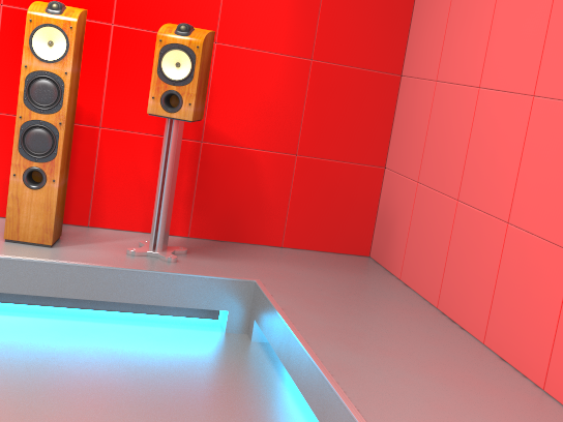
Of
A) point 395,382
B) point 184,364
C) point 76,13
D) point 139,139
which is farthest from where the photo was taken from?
point 139,139

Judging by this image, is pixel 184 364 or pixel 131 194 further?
pixel 131 194

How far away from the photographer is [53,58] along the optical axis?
400 cm

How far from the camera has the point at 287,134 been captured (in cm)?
482

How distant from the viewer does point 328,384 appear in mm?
2909

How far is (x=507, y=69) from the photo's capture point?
3692 mm

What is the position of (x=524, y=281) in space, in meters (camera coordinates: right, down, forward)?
(0.90, 0.26, 3.35)

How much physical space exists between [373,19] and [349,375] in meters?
2.39

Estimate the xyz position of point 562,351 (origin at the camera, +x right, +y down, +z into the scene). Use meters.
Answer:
(0.95, 0.48, 3.04)

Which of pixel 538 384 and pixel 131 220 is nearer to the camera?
pixel 538 384

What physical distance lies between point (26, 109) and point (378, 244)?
1939mm

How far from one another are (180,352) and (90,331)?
40 cm

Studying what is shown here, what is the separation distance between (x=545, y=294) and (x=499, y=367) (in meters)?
0.34

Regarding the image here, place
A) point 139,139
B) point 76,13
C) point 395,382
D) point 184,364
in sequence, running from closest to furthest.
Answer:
point 395,382 < point 184,364 < point 76,13 < point 139,139

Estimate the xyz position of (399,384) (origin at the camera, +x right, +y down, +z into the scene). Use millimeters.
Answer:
(389, 571, 2982)

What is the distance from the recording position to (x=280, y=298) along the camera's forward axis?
152 inches

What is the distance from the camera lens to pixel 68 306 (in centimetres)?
414

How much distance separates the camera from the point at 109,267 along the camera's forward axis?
395 cm

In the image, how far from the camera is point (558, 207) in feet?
10.4

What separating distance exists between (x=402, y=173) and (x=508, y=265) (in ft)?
4.32

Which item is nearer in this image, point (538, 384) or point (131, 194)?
point (538, 384)

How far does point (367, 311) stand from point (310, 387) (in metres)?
0.83

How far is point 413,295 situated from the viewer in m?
4.28
